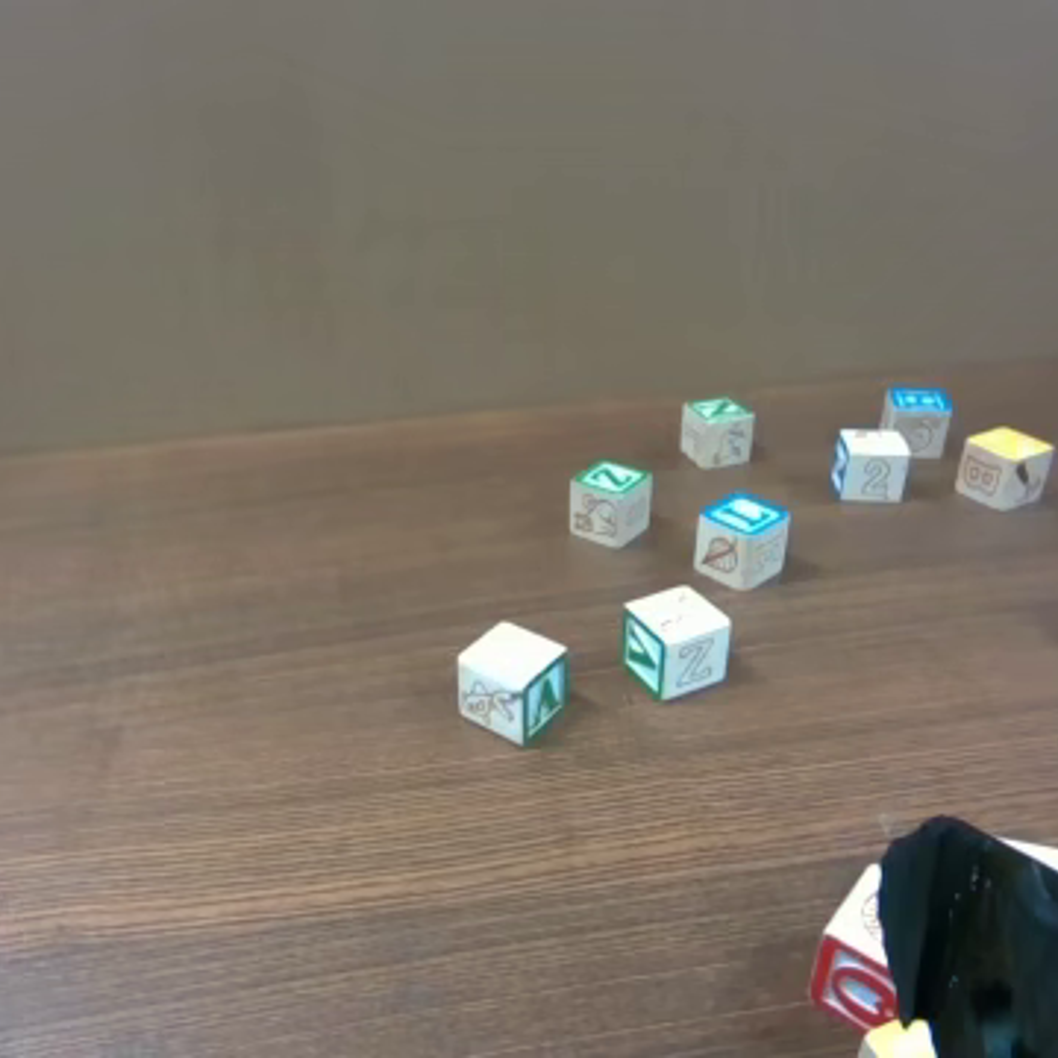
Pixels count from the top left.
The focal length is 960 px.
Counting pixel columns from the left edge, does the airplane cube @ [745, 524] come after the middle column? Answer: Yes
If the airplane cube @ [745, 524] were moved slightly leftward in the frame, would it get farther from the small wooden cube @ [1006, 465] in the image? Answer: Yes
